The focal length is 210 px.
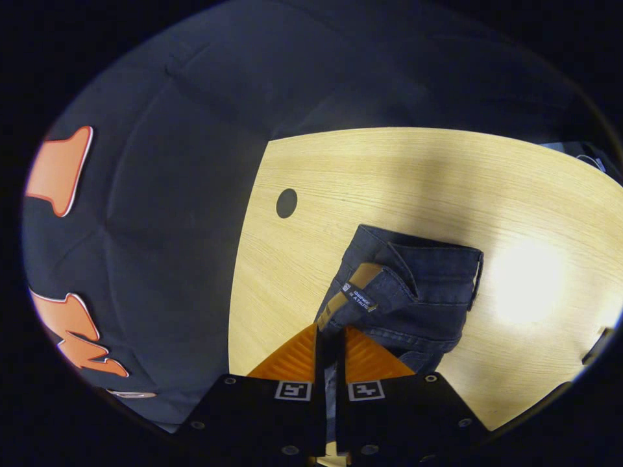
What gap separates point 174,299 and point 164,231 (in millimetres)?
184

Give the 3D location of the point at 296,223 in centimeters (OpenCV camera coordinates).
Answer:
(-2.6, -2.0, 35.6)

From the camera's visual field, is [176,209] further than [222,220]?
No

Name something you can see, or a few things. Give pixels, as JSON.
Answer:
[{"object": "waist", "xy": [415, 285]}]

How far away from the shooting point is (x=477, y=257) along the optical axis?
15.5 cm

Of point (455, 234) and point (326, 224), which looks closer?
point (455, 234)

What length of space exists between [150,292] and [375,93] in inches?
31.33

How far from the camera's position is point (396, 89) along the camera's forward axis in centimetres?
42.9

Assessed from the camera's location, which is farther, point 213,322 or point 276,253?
point 213,322

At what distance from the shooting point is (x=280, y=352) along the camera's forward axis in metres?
0.10

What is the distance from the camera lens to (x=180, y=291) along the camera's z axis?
39.2cm

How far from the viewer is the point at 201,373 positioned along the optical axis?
489 millimetres

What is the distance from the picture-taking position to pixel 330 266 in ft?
0.98

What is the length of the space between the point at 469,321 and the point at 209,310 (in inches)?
21.79

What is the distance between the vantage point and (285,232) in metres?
0.37

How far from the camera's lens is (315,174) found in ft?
1.11

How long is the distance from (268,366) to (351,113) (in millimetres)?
640

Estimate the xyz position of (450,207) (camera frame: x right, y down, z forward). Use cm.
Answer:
(14.8, -3.3, 18.6)
